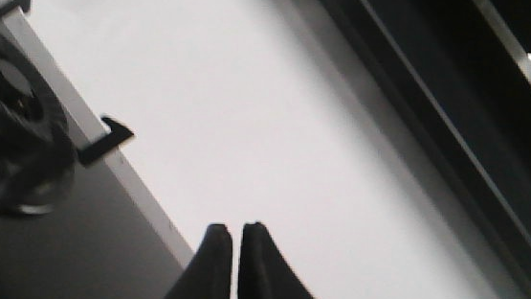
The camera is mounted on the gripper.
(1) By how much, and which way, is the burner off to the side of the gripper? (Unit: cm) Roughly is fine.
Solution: Estimate: 14 centimeters left.
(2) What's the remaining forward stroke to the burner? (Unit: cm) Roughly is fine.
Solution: 17 centimeters along the approach axis.
